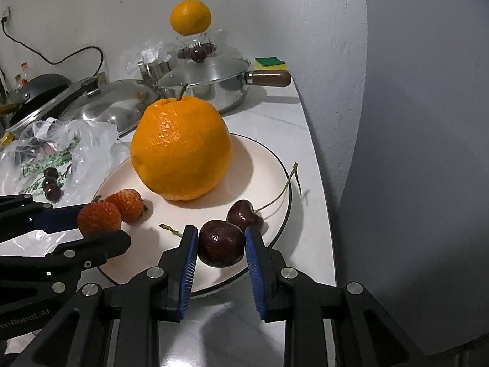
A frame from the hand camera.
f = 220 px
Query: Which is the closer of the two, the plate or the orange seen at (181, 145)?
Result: orange
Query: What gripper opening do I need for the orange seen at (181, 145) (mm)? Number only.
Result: 84
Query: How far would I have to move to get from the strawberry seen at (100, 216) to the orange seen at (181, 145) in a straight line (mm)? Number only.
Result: 77
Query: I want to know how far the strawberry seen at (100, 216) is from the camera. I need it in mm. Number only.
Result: 132
